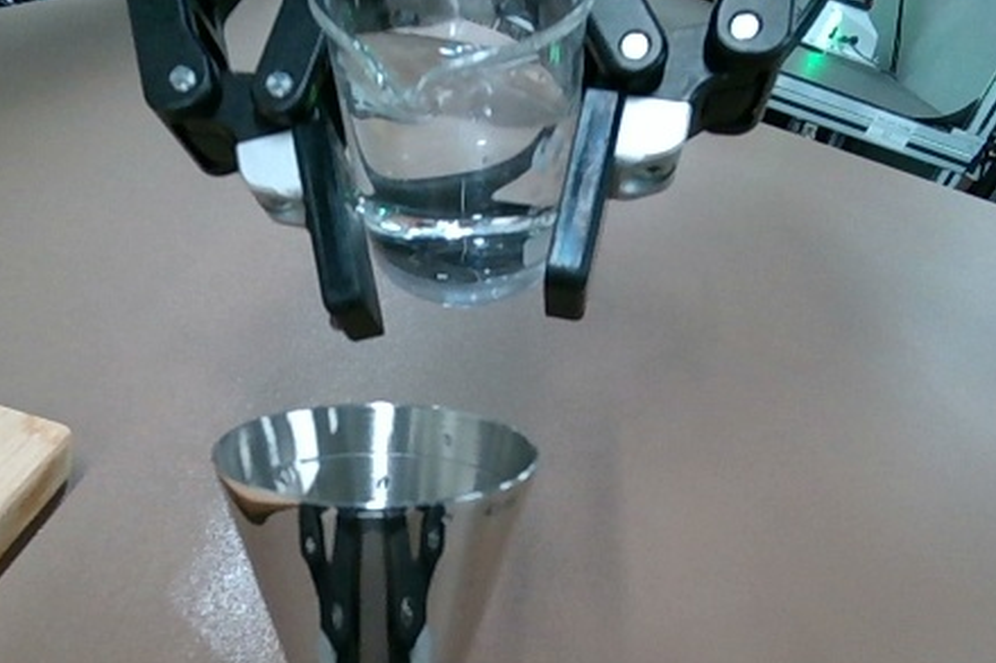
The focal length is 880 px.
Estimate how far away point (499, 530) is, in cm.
12.3
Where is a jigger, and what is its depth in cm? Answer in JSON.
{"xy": [374, 512], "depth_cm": 11.1}
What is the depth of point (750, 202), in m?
0.79
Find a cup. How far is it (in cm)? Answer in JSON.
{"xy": [451, 3], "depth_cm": 16.4}
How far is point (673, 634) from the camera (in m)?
0.29
